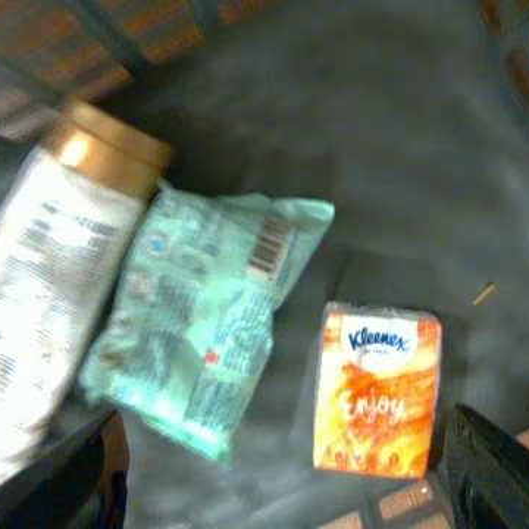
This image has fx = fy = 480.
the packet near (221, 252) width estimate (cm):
7.0
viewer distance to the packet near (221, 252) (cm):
20.3
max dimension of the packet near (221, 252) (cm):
10.6
